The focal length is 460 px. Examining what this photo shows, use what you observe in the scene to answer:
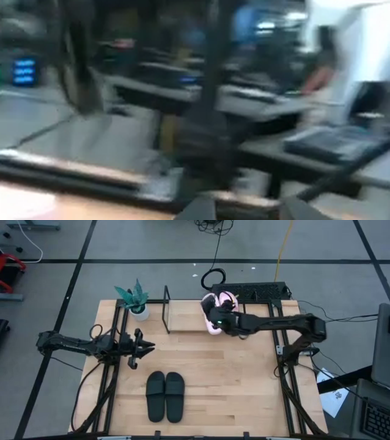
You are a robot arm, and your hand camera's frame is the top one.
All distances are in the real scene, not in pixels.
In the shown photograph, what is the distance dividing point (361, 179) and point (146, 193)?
459 mm

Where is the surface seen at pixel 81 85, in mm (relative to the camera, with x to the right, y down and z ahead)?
(-87, -18, 358)

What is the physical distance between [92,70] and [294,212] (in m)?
0.286

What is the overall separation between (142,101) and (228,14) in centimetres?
61.2

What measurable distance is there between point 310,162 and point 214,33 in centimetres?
48.5

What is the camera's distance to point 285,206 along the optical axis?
9.8cm

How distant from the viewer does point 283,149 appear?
43.38 inches

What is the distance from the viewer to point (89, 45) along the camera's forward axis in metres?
0.351

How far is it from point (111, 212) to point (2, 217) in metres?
0.282

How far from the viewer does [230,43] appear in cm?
71.2

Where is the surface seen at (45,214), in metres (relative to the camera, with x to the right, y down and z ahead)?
(-0.158, 0.112, 0.487)

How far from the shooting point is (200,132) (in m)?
0.733

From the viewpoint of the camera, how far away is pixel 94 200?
2.468 ft

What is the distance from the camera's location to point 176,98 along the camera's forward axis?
118.7cm

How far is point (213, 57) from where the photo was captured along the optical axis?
702 mm

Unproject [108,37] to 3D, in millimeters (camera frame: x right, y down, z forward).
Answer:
(-66, -55, 356)

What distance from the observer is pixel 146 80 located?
1284 mm
